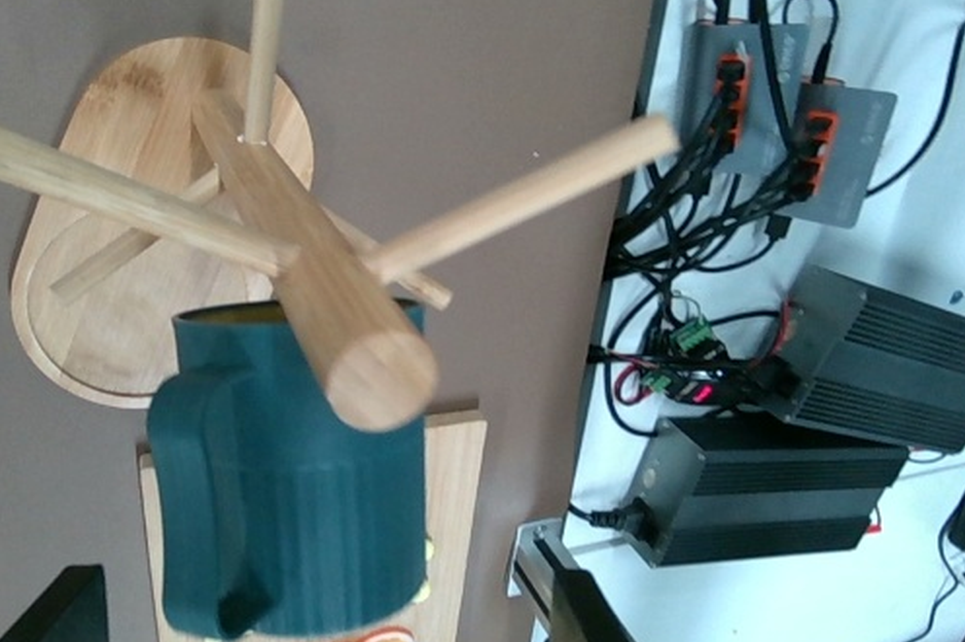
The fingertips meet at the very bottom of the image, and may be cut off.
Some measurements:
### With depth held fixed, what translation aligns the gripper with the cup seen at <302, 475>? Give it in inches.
It needs 0.4 in to the left and 0.7 in up.

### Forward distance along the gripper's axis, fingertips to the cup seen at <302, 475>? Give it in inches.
Something like 1.9 in.

